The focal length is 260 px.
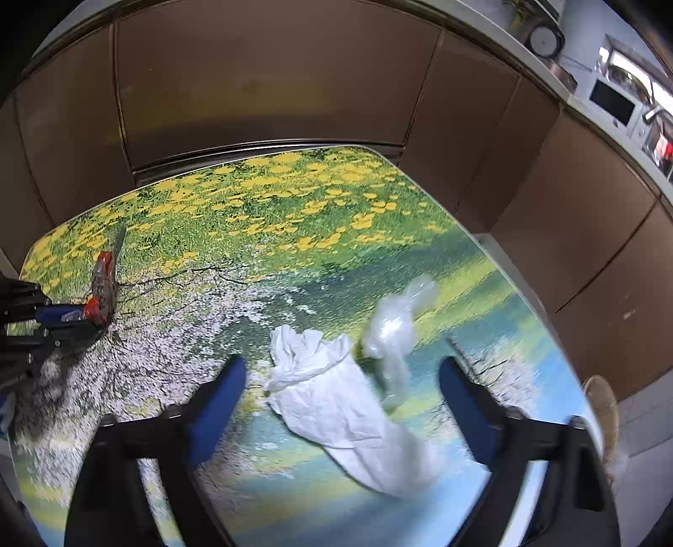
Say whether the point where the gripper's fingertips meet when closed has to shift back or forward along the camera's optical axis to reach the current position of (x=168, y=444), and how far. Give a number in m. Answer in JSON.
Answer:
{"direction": "back", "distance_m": 0.076}

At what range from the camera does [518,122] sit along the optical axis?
0.512 meters

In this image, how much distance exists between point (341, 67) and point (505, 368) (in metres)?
0.486

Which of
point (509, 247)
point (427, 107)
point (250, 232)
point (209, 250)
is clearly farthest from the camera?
point (509, 247)

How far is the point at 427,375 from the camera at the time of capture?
176 millimetres

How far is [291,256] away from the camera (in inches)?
8.72

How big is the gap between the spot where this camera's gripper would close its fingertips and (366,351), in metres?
0.035

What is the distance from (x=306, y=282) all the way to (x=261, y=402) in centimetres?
10.0

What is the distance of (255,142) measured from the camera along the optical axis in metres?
0.394

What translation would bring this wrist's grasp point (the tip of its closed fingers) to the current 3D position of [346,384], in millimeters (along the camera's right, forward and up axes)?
(2, 19, -22)

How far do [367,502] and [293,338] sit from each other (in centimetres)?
12.2

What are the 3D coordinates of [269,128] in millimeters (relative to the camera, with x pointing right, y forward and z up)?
(-128, 384, 279)

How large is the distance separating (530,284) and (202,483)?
1.092 metres

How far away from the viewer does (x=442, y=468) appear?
135 mm

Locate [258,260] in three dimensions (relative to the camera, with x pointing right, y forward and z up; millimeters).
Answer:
(-72, 213, 23)

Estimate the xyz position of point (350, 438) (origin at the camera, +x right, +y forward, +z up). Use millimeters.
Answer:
(5, 139, -92)

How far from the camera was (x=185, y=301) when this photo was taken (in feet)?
0.581

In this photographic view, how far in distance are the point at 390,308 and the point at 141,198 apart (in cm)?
31.9

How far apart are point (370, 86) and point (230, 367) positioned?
19.44 inches

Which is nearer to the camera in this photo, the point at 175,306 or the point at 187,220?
the point at 175,306

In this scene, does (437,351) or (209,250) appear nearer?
(437,351)

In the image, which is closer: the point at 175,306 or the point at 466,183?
the point at 175,306

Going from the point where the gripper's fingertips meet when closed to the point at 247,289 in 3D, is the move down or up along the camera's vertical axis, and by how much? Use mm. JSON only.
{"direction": "up", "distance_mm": 35}

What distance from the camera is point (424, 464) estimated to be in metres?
0.137

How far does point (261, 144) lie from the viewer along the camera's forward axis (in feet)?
1.318

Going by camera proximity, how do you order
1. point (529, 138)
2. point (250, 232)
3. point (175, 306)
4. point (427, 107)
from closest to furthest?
point (175, 306)
point (250, 232)
point (427, 107)
point (529, 138)

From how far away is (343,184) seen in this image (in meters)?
0.305
